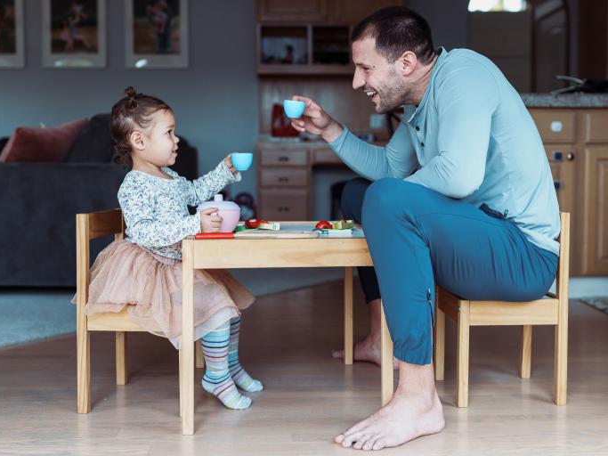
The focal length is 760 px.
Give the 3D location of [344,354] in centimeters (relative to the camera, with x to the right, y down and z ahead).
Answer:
(13, 40, 239)

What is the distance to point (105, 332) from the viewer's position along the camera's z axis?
2775 mm

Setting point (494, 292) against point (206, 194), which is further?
point (206, 194)

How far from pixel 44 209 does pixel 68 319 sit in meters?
0.75

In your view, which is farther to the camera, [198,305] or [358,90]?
[358,90]

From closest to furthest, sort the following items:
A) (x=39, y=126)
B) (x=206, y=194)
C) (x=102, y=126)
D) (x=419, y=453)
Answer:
(x=419, y=453) → (x=206, y=194) → (x=102, y=126) → (x=39, y=126)

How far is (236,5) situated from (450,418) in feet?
16.6

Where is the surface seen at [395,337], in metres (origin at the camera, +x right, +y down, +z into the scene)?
(0.20, 0.24, 1.66)

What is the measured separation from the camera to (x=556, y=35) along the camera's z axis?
25.1 ft

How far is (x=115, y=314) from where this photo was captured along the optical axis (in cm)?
185

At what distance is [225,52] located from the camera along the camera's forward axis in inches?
247

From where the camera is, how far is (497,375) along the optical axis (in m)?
2.23

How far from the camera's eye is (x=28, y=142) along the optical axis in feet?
13.0

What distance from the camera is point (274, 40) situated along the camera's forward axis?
243 inches

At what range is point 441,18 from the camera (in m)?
6.26

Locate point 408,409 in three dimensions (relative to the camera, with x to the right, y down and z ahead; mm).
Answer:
(231, 403, 1681)

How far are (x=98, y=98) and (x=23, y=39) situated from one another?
761 mm

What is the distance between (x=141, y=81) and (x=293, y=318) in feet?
12.2

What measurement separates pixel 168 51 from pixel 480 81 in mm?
4831

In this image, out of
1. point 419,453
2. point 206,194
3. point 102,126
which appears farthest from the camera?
point 102,126

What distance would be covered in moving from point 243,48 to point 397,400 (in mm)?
5011

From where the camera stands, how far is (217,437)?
1701 mm

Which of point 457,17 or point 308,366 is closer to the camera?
point 308,366
